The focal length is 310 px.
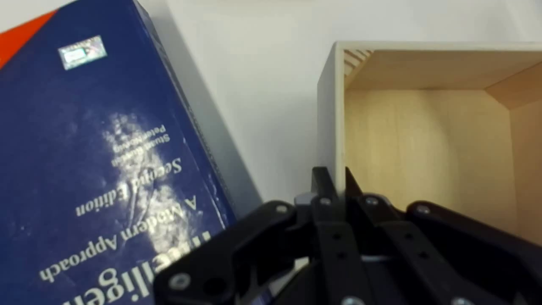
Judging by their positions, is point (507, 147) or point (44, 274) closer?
point (44, 274)

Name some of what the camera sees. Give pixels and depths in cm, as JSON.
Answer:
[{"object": "thick blue book", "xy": [105, 160], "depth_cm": 17.0}]

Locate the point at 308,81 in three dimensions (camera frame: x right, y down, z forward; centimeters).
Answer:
(2.6, -5.3, 23.1)

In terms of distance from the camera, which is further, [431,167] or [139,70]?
[431,167]

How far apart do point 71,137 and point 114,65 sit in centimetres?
4.6

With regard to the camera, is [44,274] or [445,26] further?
[445,26]

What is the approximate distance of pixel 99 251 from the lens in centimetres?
16.5

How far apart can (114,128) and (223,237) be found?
10.7cm

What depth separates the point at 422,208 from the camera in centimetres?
12.0

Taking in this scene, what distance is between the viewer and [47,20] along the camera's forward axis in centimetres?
17.7

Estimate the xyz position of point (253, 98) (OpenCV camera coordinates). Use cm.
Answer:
(-1.5, -4.0, 22.9)

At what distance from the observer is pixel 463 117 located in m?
0.210

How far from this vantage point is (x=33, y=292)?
16.3 centimetres

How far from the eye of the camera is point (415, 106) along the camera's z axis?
0.690ft

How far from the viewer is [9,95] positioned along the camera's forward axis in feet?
0.567

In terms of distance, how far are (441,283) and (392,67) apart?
0.429ft

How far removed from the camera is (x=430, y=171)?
0.209m

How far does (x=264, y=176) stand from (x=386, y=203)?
111 millimetres
